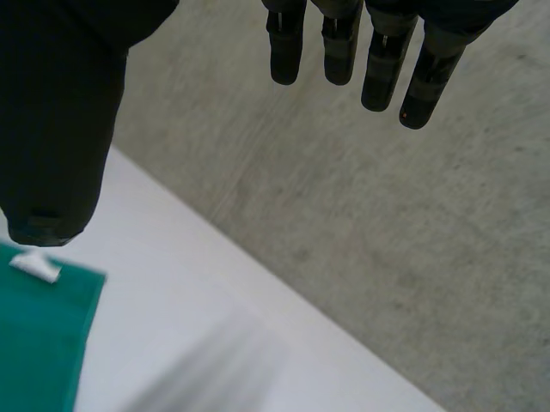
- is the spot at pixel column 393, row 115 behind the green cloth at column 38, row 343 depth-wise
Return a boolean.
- True
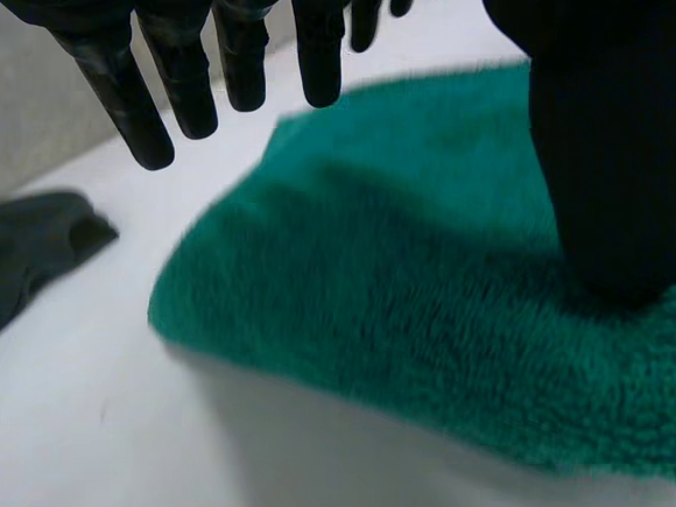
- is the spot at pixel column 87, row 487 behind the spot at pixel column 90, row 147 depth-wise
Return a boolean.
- False
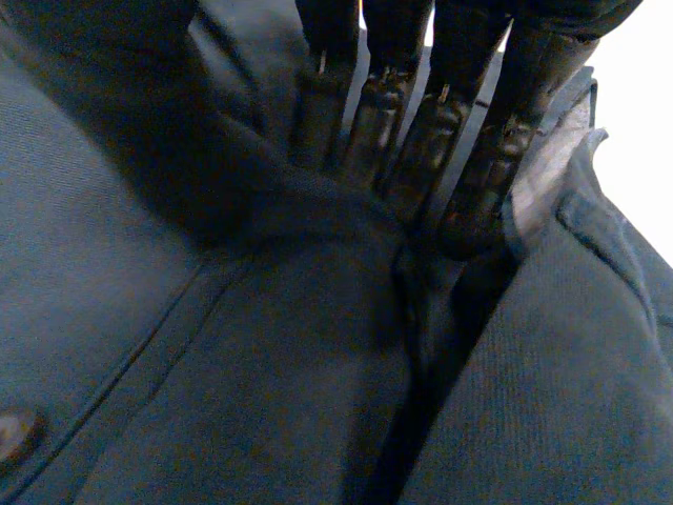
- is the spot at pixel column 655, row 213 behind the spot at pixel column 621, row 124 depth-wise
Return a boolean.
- False
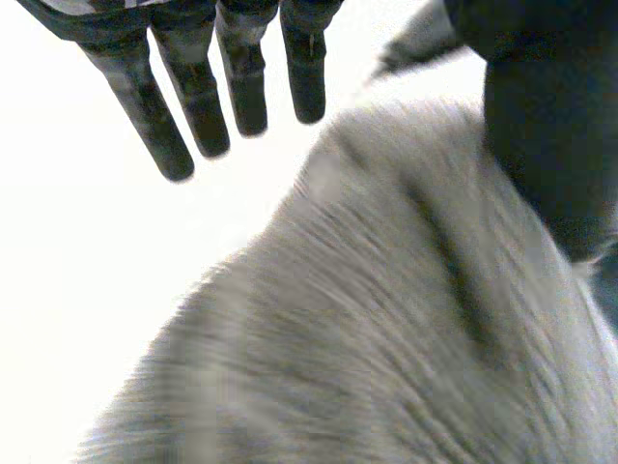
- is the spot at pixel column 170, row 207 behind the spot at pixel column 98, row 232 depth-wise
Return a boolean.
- True
